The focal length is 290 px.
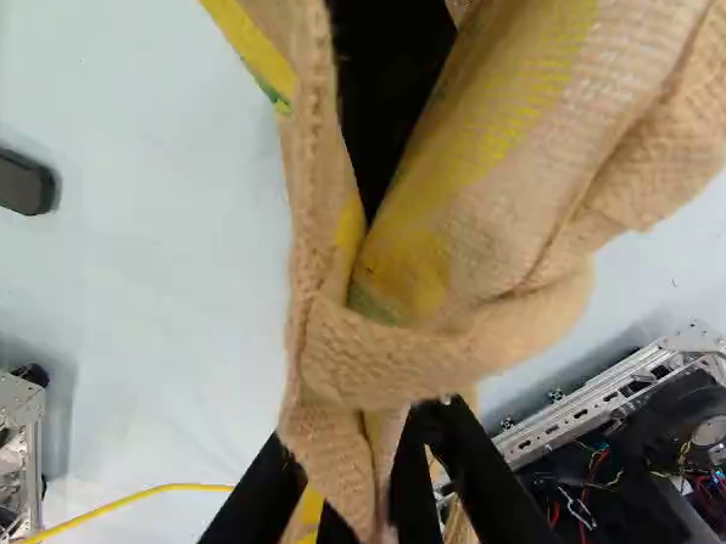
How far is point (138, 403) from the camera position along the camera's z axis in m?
0.53

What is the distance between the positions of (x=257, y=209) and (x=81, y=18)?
26.5 cm

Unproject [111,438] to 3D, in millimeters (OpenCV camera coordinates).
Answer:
(-480, 319, 566)

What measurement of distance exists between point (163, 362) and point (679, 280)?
822mm

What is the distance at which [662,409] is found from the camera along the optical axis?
14.87 inches

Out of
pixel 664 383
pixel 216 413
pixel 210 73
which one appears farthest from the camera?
pixel 216 413

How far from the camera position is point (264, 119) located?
0.35 metres

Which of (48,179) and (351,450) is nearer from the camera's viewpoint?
(351,450)

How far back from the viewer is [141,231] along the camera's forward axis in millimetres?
408

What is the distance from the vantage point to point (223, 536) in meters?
0.08

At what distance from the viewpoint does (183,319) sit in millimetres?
459

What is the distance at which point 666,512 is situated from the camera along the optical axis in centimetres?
34.2

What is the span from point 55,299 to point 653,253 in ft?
2.91

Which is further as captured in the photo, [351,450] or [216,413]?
[216,413]

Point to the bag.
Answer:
[501,183]

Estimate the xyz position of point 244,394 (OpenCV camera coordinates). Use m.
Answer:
(-0.205, 0.214, 0.513)

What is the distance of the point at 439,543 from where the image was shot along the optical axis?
77mm

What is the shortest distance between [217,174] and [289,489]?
373 mm
